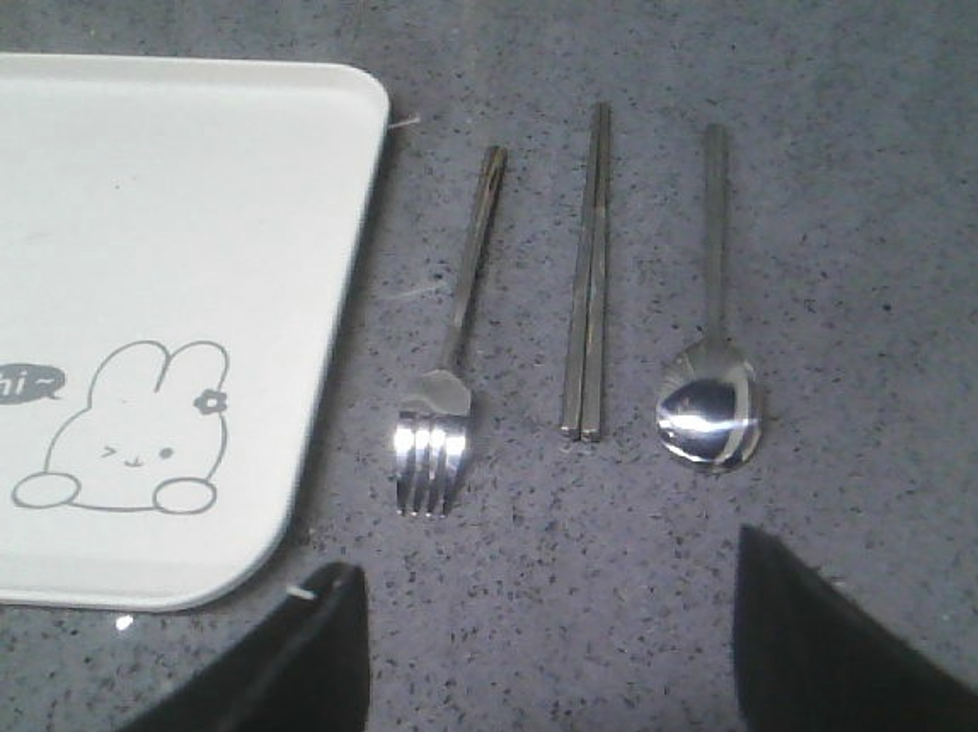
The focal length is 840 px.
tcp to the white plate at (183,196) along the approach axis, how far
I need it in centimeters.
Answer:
26.8 cm
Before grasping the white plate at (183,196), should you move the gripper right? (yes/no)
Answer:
no
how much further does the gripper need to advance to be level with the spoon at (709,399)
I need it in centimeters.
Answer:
18.0 cm
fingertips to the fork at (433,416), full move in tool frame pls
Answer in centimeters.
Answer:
left by 4.1 cm; down by 4.0 cm; forward by 17.1 cm
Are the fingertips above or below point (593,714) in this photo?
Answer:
above
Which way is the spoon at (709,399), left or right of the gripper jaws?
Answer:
right
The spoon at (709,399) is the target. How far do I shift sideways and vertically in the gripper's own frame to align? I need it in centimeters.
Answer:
right by 5.6 cm; down by 3.7 cm
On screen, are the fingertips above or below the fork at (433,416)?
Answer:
below
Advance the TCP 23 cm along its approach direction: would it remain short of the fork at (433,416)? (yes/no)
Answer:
no
